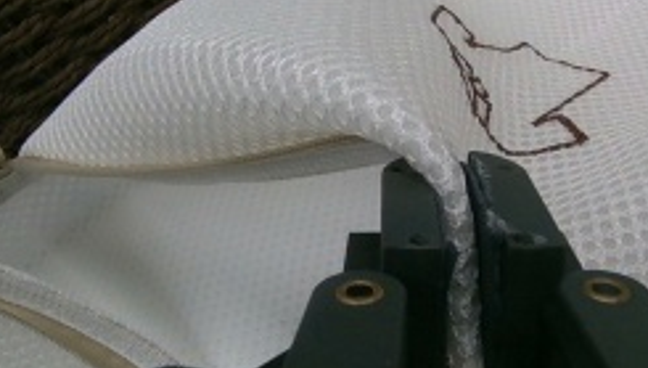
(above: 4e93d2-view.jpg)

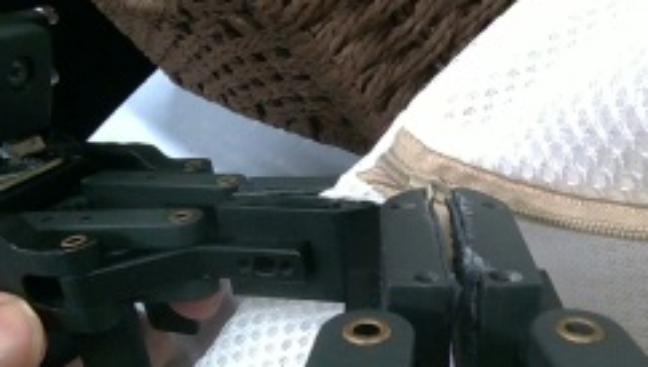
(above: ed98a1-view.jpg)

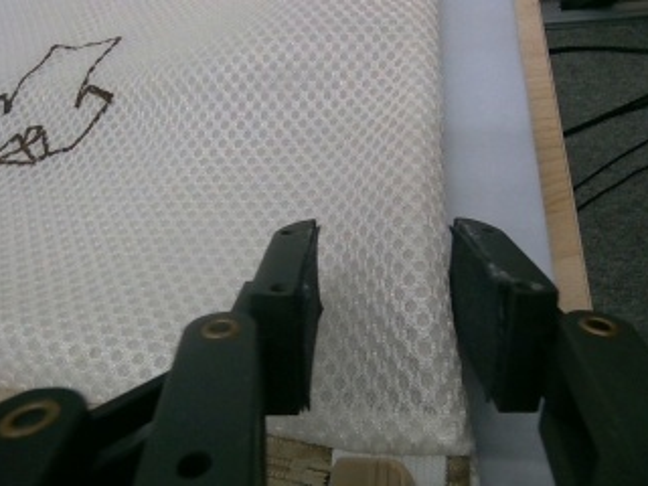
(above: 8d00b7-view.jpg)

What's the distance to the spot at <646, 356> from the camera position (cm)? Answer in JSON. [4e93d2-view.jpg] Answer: {"value_cm": 5.6}
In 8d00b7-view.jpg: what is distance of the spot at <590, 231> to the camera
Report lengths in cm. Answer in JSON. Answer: {"value_cm": 78.3}
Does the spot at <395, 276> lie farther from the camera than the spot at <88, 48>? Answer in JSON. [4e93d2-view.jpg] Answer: {"value": false}
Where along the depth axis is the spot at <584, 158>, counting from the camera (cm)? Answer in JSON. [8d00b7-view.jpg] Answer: {"value_cm": 85.3}
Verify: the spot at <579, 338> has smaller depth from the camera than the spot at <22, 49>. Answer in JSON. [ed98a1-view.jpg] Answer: {"value": true}
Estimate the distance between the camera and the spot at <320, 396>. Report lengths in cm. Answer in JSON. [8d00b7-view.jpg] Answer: {"value_cm": 8.8}
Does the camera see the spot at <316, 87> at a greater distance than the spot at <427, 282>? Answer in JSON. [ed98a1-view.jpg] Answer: {"value": true}
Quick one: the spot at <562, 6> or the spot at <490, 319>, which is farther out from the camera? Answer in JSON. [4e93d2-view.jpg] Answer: {"value": "spot at <562, 6>"}
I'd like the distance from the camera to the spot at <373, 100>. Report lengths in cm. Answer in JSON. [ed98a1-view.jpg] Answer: {"value_cm": 18.9}
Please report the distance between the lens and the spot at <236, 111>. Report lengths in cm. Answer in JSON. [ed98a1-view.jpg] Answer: {"value_cm": 30.9}
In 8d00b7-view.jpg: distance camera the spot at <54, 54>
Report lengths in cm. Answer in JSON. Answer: {"value_cm": 20.1}
